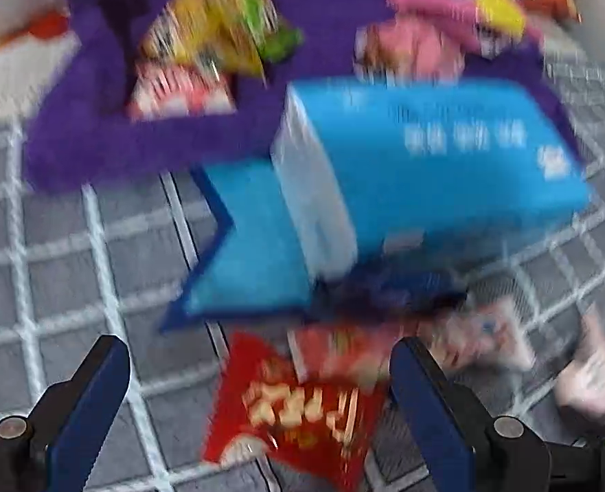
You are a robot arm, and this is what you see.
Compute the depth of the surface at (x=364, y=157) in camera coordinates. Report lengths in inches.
7 in

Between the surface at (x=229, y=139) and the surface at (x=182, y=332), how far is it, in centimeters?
10 cm

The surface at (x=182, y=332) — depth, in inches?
7 in

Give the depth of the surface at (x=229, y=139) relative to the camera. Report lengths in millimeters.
205 mm

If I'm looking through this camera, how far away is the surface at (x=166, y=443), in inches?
6 in

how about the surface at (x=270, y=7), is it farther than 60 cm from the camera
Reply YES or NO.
NO

